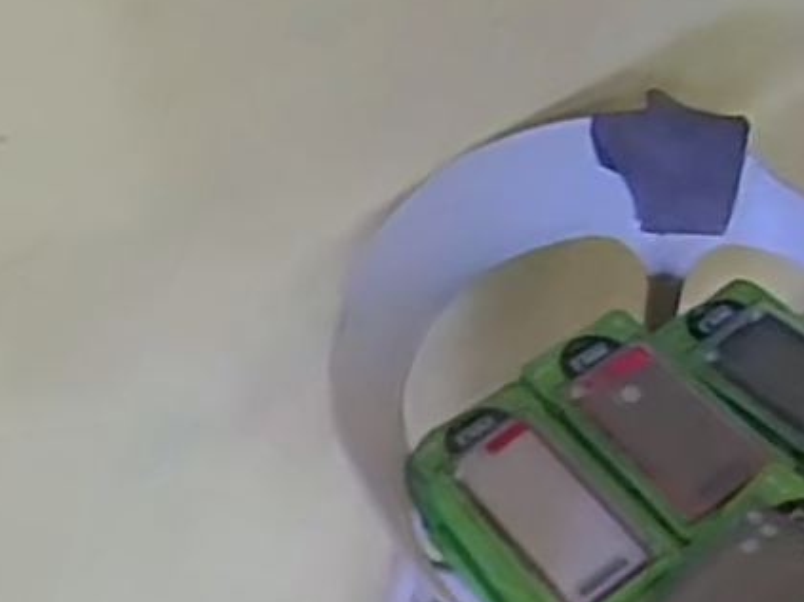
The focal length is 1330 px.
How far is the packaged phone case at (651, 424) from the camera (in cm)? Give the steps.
Edges: (566, 339), (732, 501)
Real span ≈ 18.9 cm
Span in pixels = √((732 - 566)² + (501 - 339)²) = 232 px
Distance from the camera = focal length · real span / span in pixels = 1330 · 18.9 / 232 = 108.3 cm
